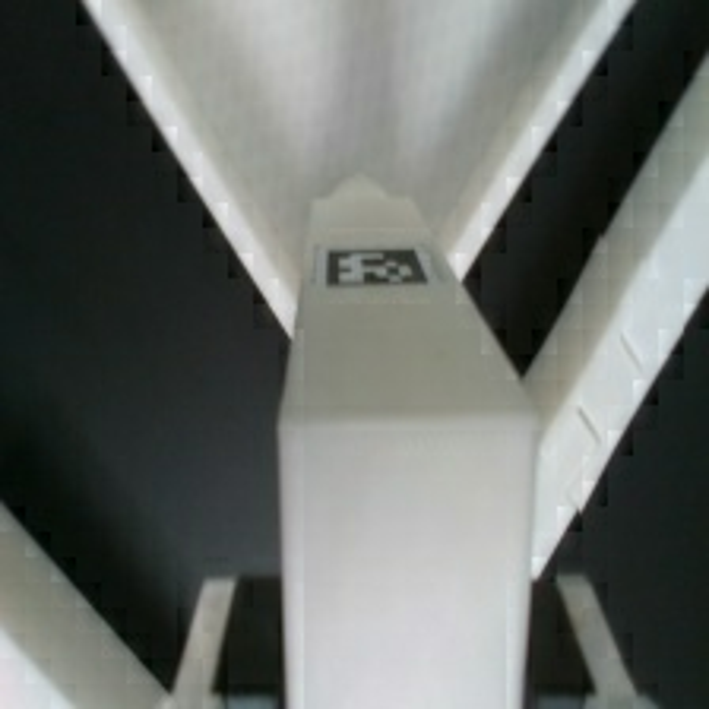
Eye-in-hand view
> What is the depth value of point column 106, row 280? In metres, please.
0.195 m
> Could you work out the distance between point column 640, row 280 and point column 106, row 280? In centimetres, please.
19.6 cm
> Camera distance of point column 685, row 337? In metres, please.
0.206 m
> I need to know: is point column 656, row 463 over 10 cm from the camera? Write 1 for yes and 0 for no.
1
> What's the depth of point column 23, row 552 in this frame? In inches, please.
7.9 in
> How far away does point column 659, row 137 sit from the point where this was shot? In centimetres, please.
19.3 cm
